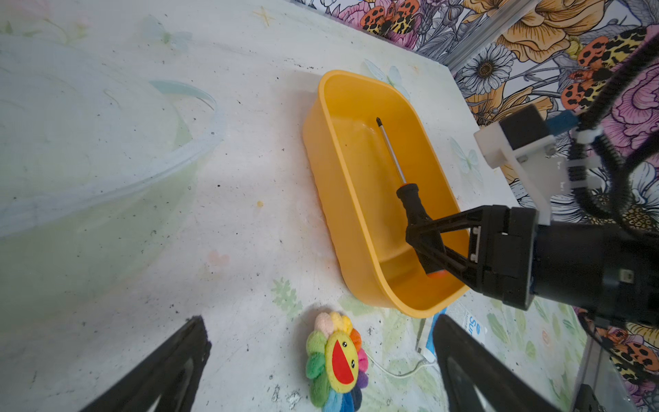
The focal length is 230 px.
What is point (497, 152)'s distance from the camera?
207 mm

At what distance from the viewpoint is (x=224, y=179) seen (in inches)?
8.46

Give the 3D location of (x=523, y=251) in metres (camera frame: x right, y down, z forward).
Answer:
(0.144, 0.035, 0.166)

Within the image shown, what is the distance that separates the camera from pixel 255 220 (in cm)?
21.6

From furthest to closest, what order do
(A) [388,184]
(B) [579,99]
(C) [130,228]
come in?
1. (B) [579,99]
2. (A) [388,184]
3. (C) [130,228]

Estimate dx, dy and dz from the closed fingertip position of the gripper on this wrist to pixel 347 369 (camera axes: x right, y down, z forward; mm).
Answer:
(21, 81, 97)

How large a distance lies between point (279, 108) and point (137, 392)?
0.875 ft

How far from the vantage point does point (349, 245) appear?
0.716ft

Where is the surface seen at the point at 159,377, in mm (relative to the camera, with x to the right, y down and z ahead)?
(-48, 49, 68)

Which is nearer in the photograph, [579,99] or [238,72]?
[238,72]

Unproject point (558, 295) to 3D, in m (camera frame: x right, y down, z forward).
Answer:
(0.171, 0.065, 0.168)

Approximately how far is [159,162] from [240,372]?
16.7 centimetres

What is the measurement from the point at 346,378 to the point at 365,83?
289 mm

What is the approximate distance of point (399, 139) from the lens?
1.137 feet

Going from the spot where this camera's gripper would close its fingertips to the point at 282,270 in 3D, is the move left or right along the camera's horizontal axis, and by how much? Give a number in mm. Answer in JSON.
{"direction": "left", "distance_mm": 37}

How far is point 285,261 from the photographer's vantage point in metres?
0.218

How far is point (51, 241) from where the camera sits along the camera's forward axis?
14.5 cm

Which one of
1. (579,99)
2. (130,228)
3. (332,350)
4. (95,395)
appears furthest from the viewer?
(579,99)

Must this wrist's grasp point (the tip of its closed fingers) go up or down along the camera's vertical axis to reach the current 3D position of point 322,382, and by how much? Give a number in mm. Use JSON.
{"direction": "down", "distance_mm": 79}

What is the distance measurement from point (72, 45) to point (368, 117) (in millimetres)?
312

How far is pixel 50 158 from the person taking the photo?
158mm

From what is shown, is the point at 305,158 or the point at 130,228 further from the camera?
the point at 305,158

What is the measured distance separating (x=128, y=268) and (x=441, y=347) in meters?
0.193

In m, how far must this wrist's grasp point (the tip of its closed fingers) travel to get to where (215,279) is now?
0.123

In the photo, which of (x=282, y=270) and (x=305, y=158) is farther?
(x=305, y=158)

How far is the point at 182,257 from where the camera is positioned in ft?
0.581

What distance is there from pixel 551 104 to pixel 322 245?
71.6 centimetres
